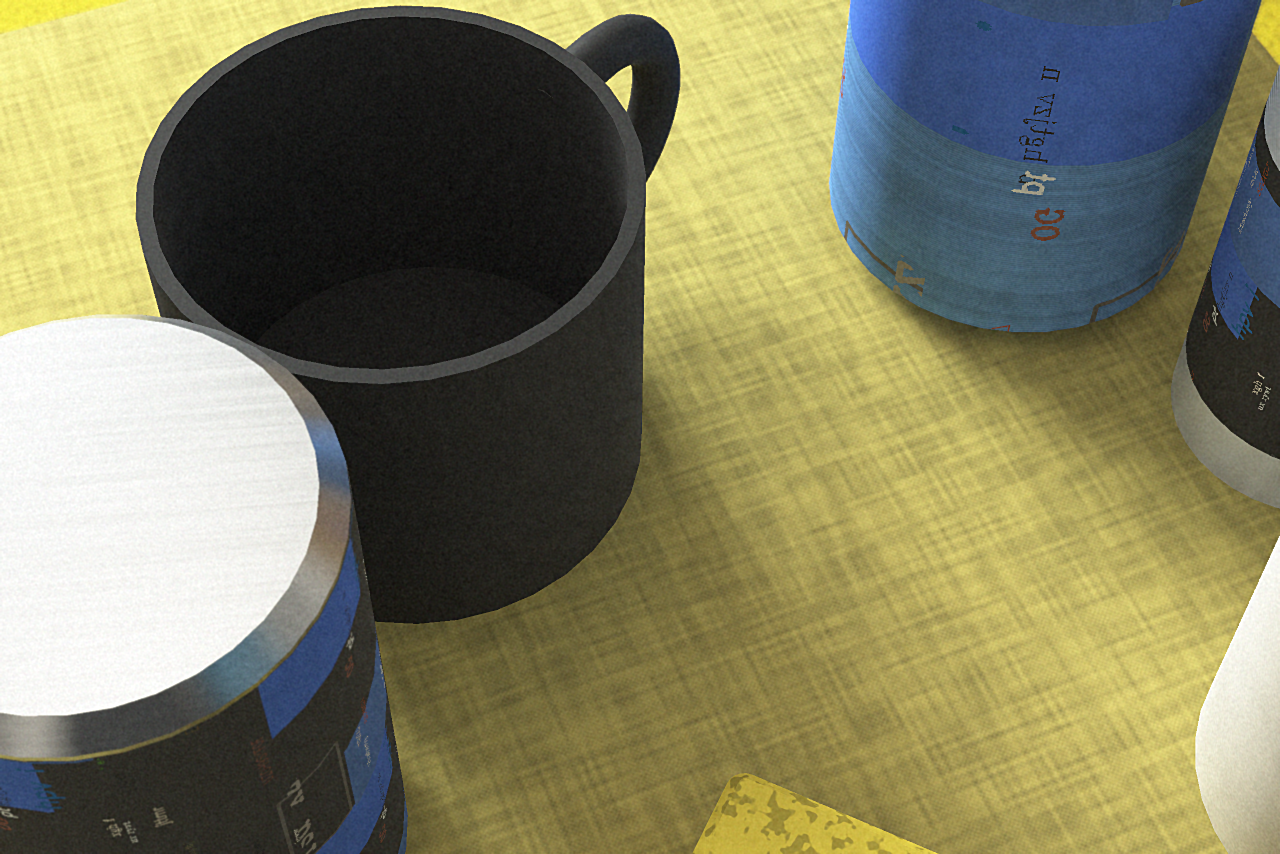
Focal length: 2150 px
What's the camera depth reading for the mug at (429, 255)? Answer in centimeters. Leave out the unit. 45.7
What's the distance from my viewpoint to the surface at (426, 203)? Answer in centimeters. Leave out the unit. 44.4
From where this photo was taken, how far away is the surface at (450, 661)? Answer in centimeters. Leave out the unit. 40.8
Tell me the distance between the surface at (616, 335) and the mug at (429, 255). Answer in centimeters. Leave out the unit. 9.0
Can you measure the surface at (178, 479) to the surface at (274, 633)? Answer in centimeters. Leave out the unit. 2.8
Which one is closer up, the surface at (274, 633) or the surface at (616, 335)? surface at (274, 633)
Give me the depth of the surface at (178, 479). Answer in centimeters. Leave out the unit. 29.9
Find the real distance, not the image one, between the surface at (616, 302) and the surface at (426, 203). Answer in centimeters. Leave out the unit. 8.6
